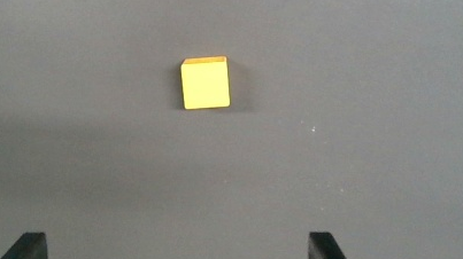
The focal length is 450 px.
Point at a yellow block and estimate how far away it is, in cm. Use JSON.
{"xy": [203, 72], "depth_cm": 48.9}
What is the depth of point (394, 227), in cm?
56.6
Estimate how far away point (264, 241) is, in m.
0.577
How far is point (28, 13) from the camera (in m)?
0.533
